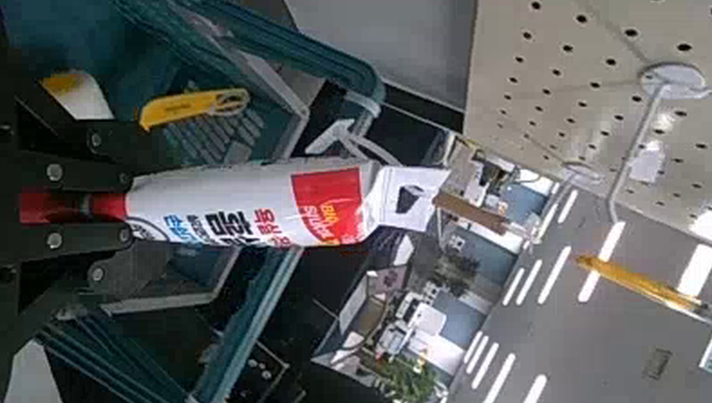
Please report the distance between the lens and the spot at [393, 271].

approx. 1.753 m

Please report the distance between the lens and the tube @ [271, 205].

approx. 0.099 m

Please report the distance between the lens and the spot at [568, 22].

approx. 0.256 m

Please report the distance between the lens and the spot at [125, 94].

approx. 0.359 m

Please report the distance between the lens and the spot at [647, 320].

approx. 2.829 m

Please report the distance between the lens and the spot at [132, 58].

approx. 0.349 m

